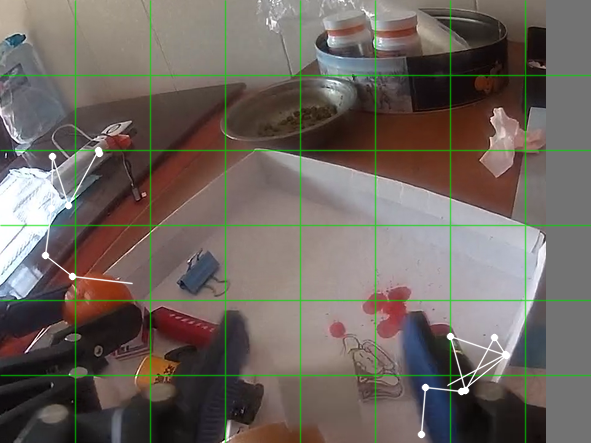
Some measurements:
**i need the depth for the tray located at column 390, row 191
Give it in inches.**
9.9

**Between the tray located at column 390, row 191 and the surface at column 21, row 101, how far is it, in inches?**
60.8

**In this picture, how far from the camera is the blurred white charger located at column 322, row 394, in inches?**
4.4

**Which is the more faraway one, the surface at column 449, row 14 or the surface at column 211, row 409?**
surface at column 449, row 14

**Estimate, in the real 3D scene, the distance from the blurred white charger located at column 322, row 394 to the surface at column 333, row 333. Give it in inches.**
4.4

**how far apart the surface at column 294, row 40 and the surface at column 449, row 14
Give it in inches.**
12.8

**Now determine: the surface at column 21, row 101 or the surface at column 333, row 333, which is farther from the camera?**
surface at column 21, row 101

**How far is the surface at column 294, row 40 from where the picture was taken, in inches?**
27.8

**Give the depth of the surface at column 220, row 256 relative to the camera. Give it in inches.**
11.9

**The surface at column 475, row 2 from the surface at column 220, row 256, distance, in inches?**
21.5

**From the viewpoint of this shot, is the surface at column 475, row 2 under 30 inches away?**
yes

